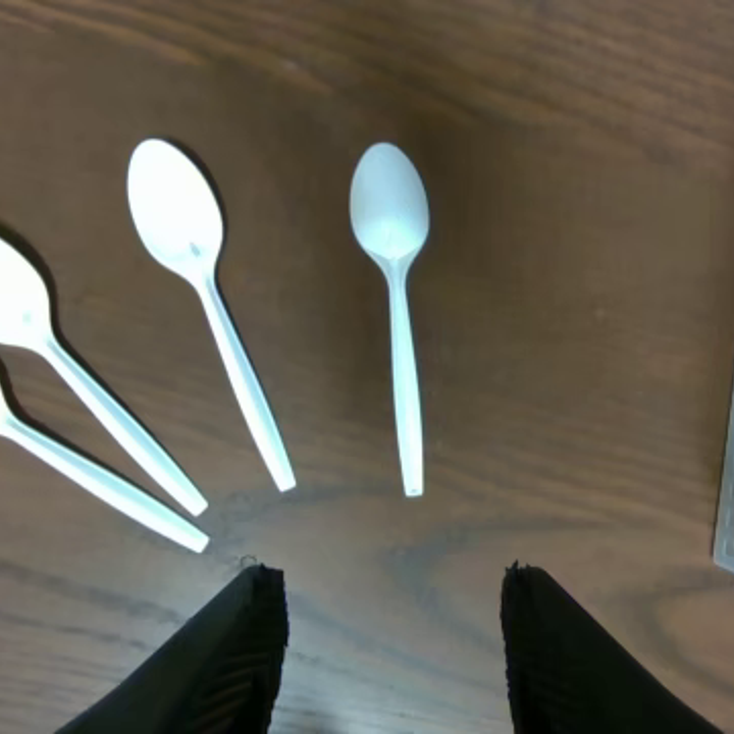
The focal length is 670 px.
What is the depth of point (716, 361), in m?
0.326
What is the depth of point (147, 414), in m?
0.300
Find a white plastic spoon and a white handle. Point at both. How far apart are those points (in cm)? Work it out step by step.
White plastic spoon: pixel (388, 194), depth ~ 31.6 cm
White handle: pixel (98, 480), depth ~ 29.3 cm
Gap in the image plane ~ 18.5 cm
Depth gap = 31.6 - 29.3 = 2.3 cm
Distance = sqrt(gap in the image plane**2 + depth gap**2) = sqrt(18.5**2 + 2.3**2) = 18.6 cm
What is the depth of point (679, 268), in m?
0.330
